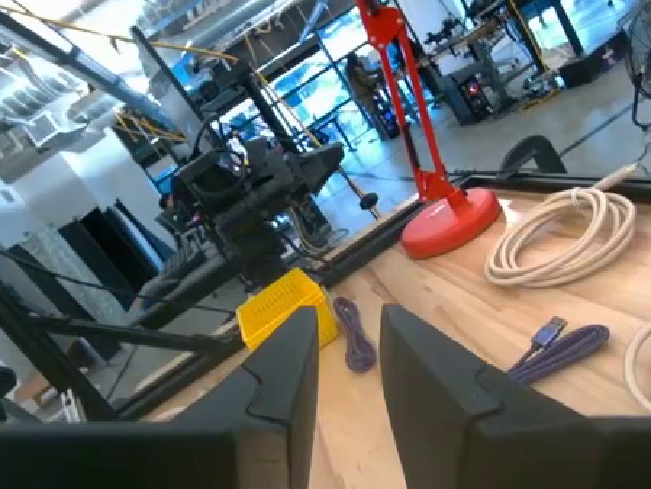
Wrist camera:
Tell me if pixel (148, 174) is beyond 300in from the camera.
No
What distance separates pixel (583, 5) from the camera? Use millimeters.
4883mm
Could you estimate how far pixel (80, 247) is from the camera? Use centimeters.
523.6cm
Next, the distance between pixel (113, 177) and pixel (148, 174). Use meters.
0.405m
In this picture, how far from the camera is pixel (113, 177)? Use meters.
5.327m
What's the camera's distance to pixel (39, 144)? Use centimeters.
470.8cm
